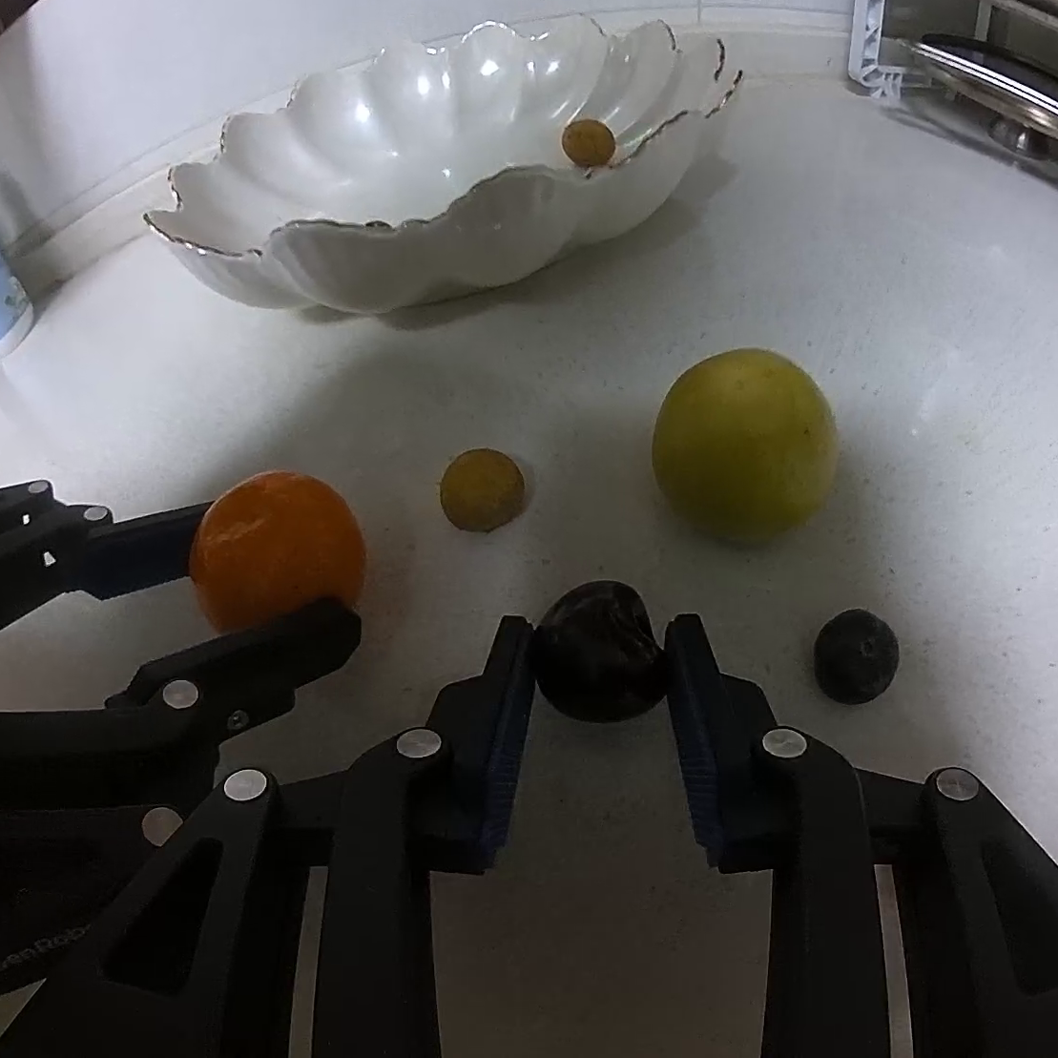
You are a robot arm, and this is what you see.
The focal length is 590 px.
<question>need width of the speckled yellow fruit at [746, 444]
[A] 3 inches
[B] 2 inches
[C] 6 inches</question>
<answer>B</answer>
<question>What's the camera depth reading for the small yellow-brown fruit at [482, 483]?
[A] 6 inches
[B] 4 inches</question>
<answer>A</answer>
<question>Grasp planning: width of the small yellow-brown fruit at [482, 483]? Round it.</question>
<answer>1 inch</answer>
